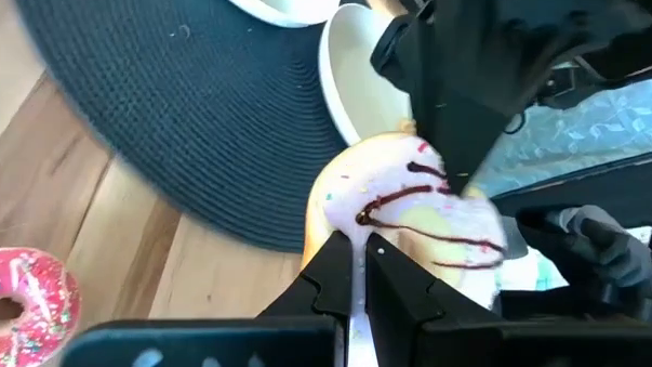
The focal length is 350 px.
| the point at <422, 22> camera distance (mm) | 118 |
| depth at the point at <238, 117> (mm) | 257 |
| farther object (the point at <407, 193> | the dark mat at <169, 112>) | dark mat at <169, 112> |
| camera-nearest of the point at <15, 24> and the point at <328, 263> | point at <328, 263> |
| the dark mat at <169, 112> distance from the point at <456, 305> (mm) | 209 |
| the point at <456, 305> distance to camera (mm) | 63 |
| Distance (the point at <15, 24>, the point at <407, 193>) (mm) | 207 |
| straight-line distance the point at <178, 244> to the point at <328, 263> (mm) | 151 |
